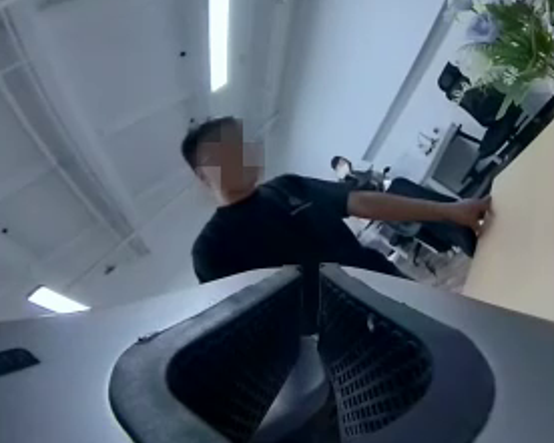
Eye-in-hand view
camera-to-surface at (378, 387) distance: 9.2cm
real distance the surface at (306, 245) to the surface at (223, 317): 82.7cm
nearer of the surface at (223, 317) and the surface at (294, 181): the surface at (223, 317)
